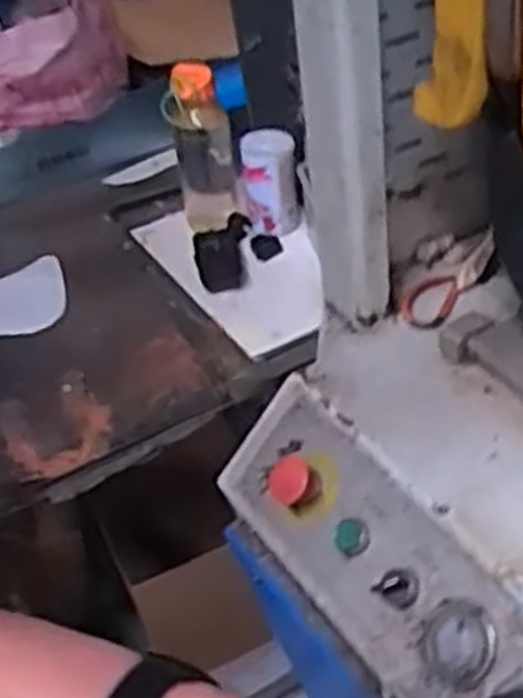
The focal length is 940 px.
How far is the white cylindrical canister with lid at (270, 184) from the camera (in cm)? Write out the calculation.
Edges: (269, 128), (278, 239)
Physical size ~ 13.9 cm
Size in the image = sqrt((278 - 269)**2 + (239 - 128)**2) = 111 px
Depth = focal length * physical size / size in the image = 940 * 13.9 / 111 = 117.7 cm
